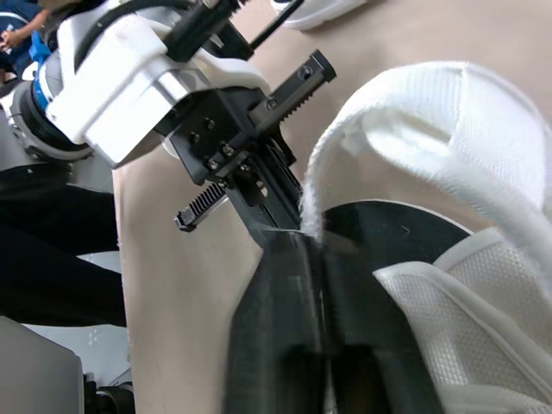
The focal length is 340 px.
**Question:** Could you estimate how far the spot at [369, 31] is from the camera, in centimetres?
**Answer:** 22.3

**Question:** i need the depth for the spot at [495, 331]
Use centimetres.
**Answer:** 11.3

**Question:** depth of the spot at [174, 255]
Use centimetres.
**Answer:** 25.6

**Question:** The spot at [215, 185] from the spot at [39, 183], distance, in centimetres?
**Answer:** 19.2

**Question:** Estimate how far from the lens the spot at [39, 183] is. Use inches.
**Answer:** 11.2

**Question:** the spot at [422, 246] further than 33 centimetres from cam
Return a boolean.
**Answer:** False

